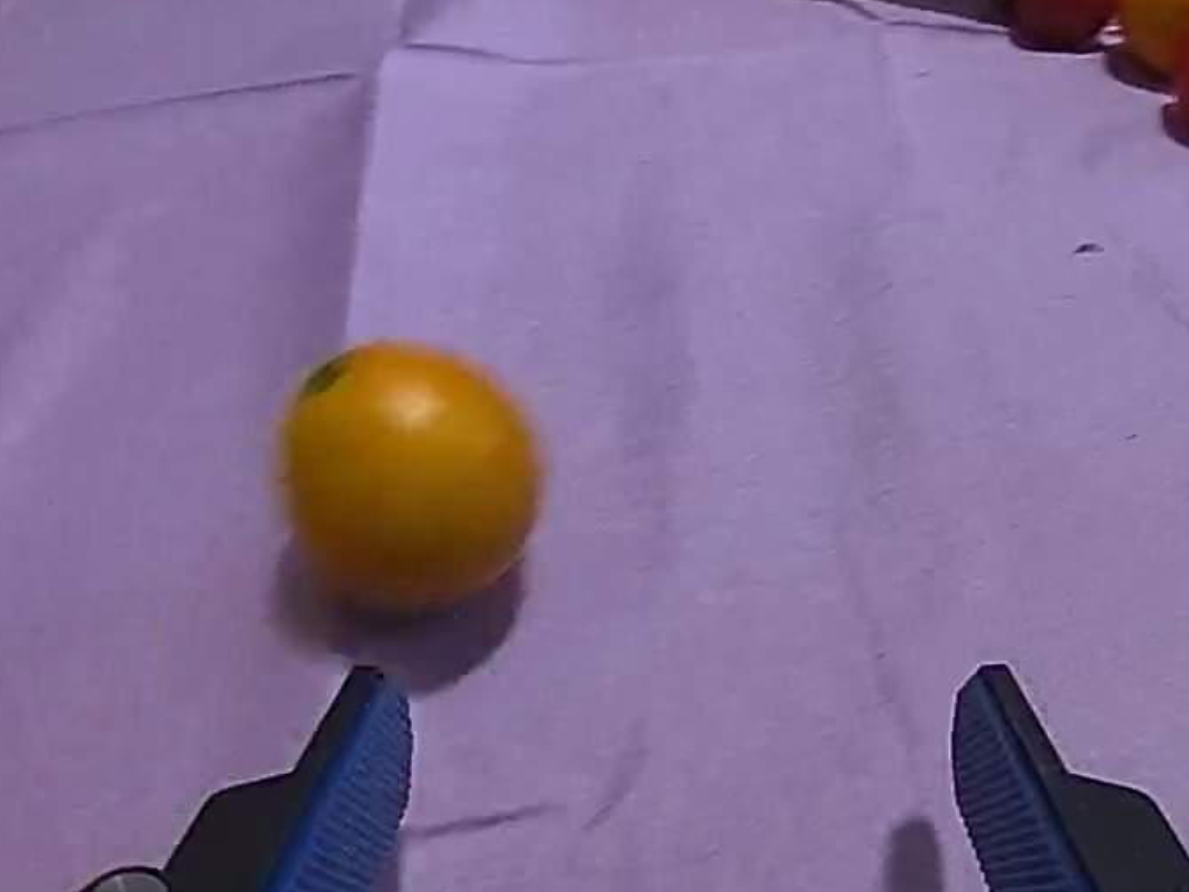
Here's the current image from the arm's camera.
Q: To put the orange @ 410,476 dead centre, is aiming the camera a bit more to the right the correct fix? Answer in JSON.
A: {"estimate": "no"}
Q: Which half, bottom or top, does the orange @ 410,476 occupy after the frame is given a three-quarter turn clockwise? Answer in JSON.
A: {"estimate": "bottom"}
